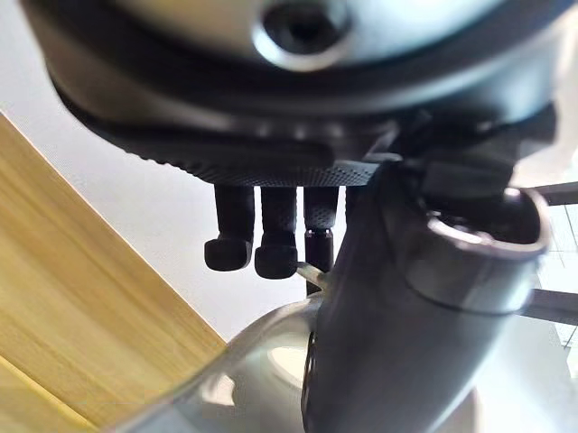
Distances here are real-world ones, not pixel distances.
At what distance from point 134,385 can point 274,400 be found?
0.086 m

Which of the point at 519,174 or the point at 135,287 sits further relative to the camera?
the point at 135,287

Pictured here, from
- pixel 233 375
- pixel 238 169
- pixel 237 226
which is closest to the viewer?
pixel 238 169

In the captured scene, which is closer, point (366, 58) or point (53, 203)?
point (366, 58)

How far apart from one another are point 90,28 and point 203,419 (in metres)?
0.158

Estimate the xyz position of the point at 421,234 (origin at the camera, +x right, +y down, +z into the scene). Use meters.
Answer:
(0.019, 0.001, 0.043)

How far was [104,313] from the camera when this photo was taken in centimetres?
13.6

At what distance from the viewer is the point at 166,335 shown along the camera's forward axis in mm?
156

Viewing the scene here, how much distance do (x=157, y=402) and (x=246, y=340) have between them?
0.251 ft

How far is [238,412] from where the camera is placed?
107mm

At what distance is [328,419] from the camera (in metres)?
0.063

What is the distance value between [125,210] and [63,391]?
0.099 meters

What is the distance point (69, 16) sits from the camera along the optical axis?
1.51 inches

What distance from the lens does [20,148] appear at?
0.138 m

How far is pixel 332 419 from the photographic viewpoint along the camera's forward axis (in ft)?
0.205

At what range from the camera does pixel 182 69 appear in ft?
0.149

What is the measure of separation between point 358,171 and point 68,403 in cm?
16.3

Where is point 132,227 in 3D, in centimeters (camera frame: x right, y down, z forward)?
(-10.7, -0.1, 17.3)

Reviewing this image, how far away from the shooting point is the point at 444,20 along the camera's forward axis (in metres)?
0.038

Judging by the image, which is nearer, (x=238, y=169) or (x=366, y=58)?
(x=366, y=58)

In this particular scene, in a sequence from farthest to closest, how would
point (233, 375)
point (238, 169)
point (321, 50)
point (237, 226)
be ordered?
point (237, 226)
point (233, 375)
point (238, 169)
point (321, 50)

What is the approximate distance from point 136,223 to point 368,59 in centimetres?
17.7

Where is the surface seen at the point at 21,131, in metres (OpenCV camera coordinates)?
(-0.150, -0.053, 0.143)
